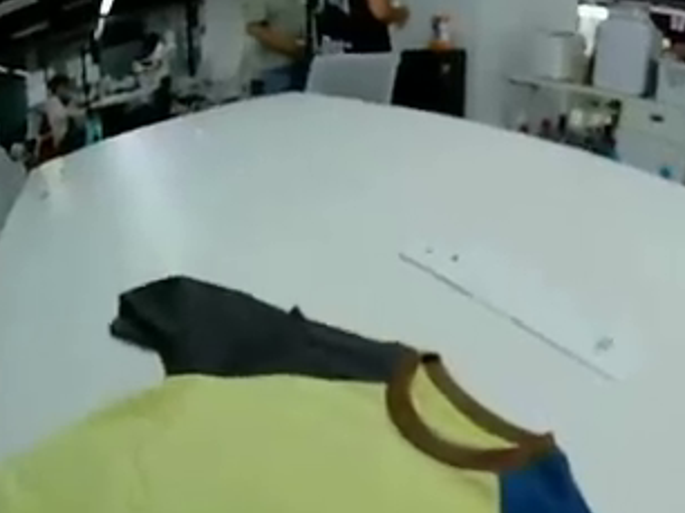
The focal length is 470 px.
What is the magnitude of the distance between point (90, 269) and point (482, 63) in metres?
2.552

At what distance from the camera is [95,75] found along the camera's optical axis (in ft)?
15.811

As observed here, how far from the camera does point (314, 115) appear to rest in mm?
1422

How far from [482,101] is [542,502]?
275.7 centimetres

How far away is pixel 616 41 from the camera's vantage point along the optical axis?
6.163 ft

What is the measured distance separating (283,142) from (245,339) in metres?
0.781

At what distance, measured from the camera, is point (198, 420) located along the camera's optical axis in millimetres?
331

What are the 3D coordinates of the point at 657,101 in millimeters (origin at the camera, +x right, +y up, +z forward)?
(1403, 788, 1784)

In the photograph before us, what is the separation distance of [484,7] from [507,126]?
0.777 m

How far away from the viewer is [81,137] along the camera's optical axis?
462.5 centimetres

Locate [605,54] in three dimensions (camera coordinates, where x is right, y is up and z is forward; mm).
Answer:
(1224, 1059, 1948)

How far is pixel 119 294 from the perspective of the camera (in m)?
0.491

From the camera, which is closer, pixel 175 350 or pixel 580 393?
pixel 580 393

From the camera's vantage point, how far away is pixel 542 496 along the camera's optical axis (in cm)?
23.5

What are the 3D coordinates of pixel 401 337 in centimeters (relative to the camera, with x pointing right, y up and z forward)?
(5.0, -6.9, 39.9)

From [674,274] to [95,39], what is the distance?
6109 millimetres

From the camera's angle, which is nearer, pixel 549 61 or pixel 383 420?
pixel 383 420

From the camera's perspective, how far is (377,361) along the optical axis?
0.368 metres

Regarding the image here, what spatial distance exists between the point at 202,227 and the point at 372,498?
0.508 m

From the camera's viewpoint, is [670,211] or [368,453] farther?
[670,211]

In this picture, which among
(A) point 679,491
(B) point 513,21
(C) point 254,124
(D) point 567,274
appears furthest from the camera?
(B) point 513,21

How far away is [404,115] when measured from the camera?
1.306 m

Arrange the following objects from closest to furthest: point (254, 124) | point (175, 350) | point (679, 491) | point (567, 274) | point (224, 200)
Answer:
point (679, 491)
point (175, 350)
point (567, 274)
point (224, 200)
point (254, 124)
